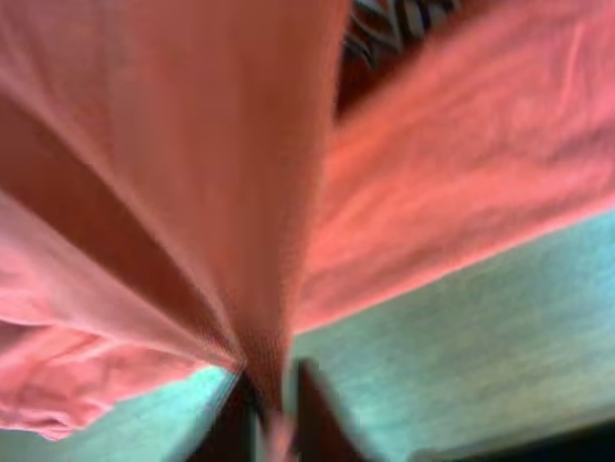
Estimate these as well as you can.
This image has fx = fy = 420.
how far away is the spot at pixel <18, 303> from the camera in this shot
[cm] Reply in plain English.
The distance from the camera to the spot at pixel <18, 303> comes out to 16.7 centimetres.
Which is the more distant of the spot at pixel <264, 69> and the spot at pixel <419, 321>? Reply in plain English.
Given the spot at pixel <264, 69> and the spot at pixel <419, 321>, the farther one from the lens is the spot at pixel <419, 321>.
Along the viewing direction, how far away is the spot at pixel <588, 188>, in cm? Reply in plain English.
Relative to the camera, the spot at pixel <588, 188> sits at a depth of 15.2 centimetres.
